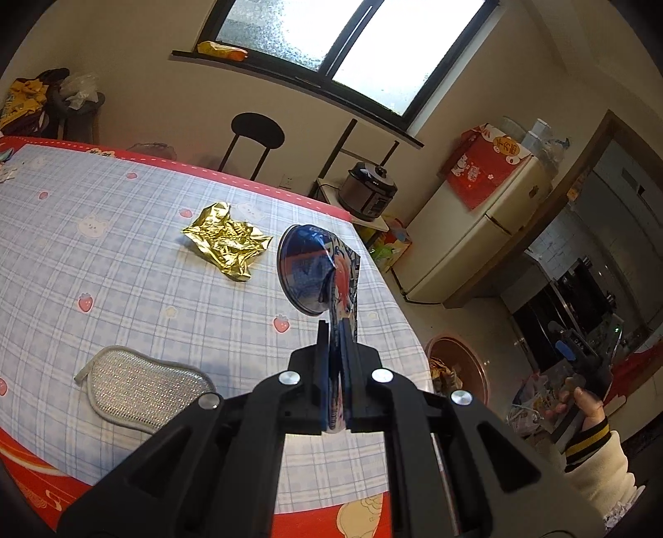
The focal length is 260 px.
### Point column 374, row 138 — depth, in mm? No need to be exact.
1397 mm

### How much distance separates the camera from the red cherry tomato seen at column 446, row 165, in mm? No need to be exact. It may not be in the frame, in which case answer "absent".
absent

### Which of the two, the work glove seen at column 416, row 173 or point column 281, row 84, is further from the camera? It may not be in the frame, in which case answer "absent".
absent

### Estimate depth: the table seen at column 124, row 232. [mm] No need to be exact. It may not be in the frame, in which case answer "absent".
312 mm

